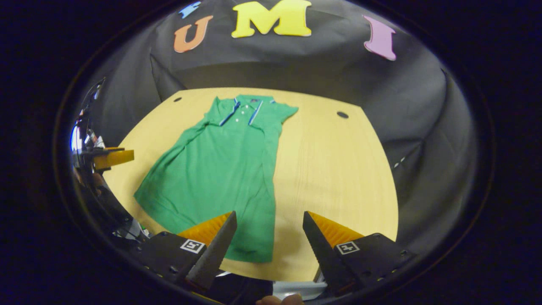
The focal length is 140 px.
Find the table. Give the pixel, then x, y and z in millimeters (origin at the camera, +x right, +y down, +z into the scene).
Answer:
[338, 169], at (167, 38, 308)

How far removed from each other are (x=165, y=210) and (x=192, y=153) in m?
0.182

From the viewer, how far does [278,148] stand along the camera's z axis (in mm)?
351

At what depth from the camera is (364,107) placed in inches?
20.91

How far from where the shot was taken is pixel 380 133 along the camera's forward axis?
524 mm

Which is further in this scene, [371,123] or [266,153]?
[371,123]

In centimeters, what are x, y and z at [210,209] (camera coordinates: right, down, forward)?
(-12.3, 12.2, 23.2)

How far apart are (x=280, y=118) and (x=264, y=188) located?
0.266 meters

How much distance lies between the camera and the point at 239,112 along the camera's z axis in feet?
1.503

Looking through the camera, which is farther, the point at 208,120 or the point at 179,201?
the point at 208,120

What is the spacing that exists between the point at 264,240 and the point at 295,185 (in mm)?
144

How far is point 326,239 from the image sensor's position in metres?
0.081

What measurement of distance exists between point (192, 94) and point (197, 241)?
0.814 meters

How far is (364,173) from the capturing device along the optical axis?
297mm

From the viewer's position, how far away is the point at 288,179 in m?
0.291

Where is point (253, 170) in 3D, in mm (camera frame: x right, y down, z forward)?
(-41, 35, 300)

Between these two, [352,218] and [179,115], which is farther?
[179,115]

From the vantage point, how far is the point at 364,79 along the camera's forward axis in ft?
1.297
